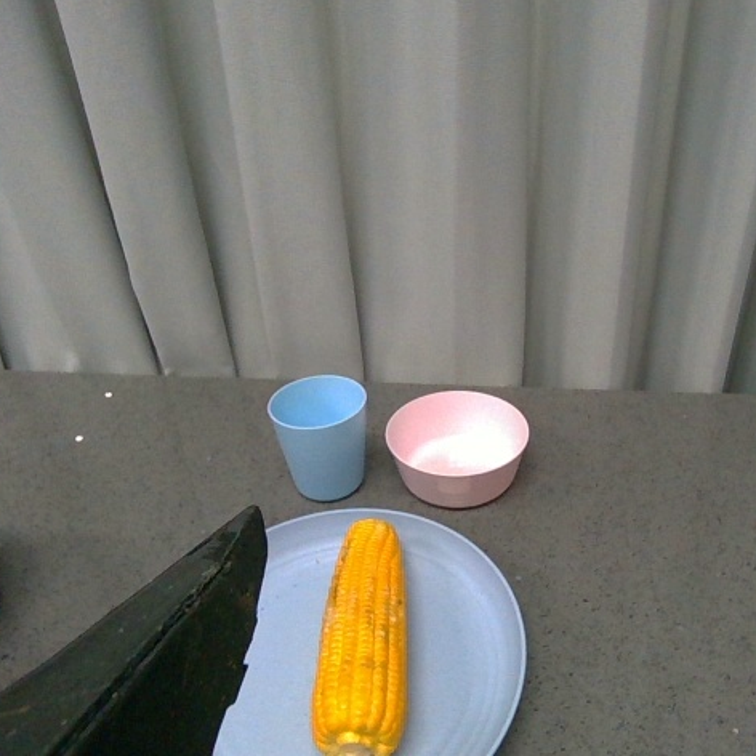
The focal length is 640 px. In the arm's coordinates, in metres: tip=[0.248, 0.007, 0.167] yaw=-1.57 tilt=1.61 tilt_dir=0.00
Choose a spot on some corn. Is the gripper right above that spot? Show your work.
Corn: pixel (361, 663)
Where the gripper would land: below the image
Gap right in the image ~ -0.069 m
Gap up in the image ~ 0.153 m
Image right, in the arm's axes = (cos(yaw), sin(yaw)) = (cos(-1.57), sin(-1.57)) = (0.001, -1.000)
Image up, in the arm's axes = (-sin(yaw), cos(yaw)) = (1.000, 0.001)
Move = gap right * image right + gap up * image up = -0.069 * (0.001, -1.000) + 0.153 * (1.000, 0.001) = (0.153, 0.069) m
New position = tip + move = (0.248, 0.007) + (0.153, 0.069) = (0.401, 0.076) m
Distance to move = sqrt(0.153**2 + 0.069**2) = 0.168 m
Lined up (within 0.02 m)? 0.168 >= 0.02, so no
